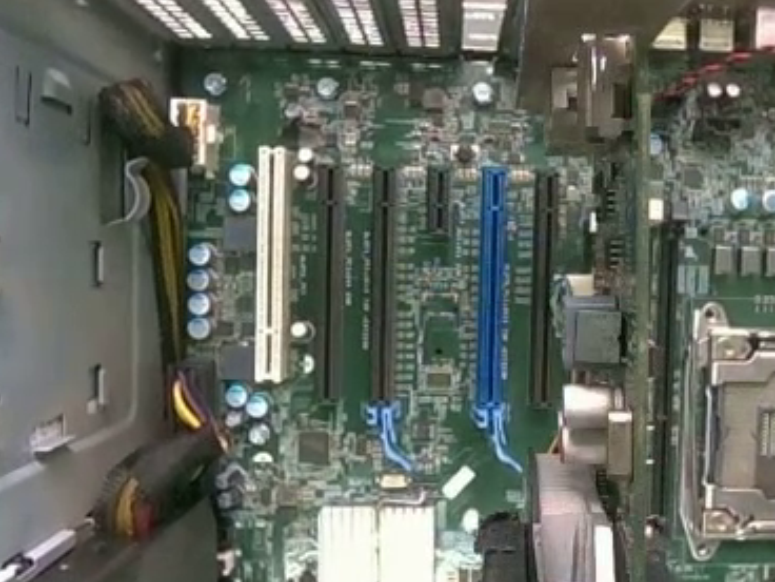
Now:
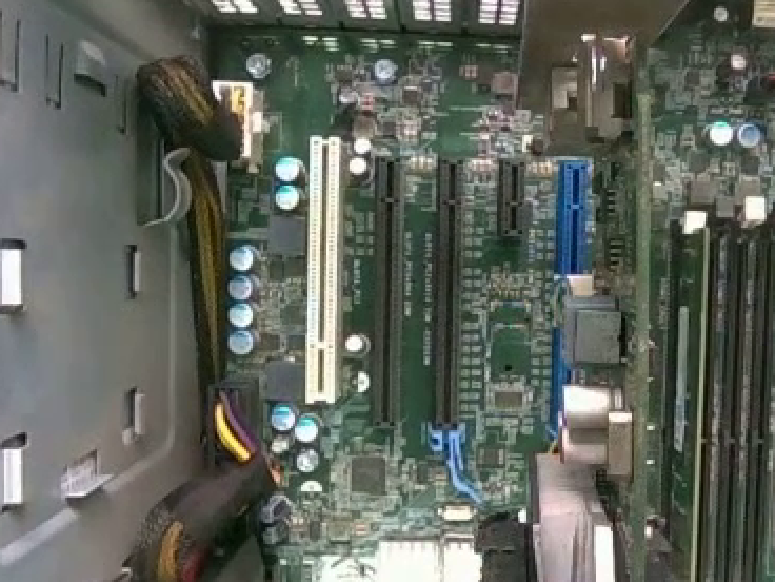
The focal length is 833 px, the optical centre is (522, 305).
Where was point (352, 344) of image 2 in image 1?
[297, 330]
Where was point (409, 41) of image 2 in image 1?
[350, 61]
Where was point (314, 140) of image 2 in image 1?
[262, 150]
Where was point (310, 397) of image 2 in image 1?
[259, 376]
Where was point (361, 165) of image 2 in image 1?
[304, 172]
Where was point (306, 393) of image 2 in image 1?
[255, 372]
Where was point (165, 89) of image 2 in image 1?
[122, 108]
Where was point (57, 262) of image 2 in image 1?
[27, 254]
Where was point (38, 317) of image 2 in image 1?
[10, 299]
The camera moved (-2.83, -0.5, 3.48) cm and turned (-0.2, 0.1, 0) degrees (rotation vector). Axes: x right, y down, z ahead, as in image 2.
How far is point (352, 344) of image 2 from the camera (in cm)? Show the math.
Same point in image 1: (297, 330)
Lens distortion: small
With the camera's turn undone = (297, 330) rotated by (0.2, -0.1, 0) degrees = (295, 327)
Shift in x = 295 - 352 = -57 px
Pixels from centre = 295 - 522 = -227 px
Depth = (focal length * move right - pixels from centre * move ahead) / shift = (833 * (-2.83) - (-227) * 3.48) / (-57) = (-2357.39 - (-789.96)) / (-57) = -1567.43 / (-57) = 27.5 cm
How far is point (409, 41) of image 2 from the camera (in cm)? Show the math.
Same point in image 1: (350, 61)
Lens distortion: small
With the camera's turn undone = (350, 61) rotated by (0.2, -0.1, 0) degrees = (348, 58)
Shift in x = 348 - 409 = -61 px
Pixels from centre = 348 - 522 = -174 px
Depth = (focal length * move right - pixels from centre * move ahead) / shift = (833 * (-2.83) - (-174) * 3.48) / (-61) = (-2357.39 - (-605.52)) / (-61) = -1751.87 / (-61) = 28.7 cm
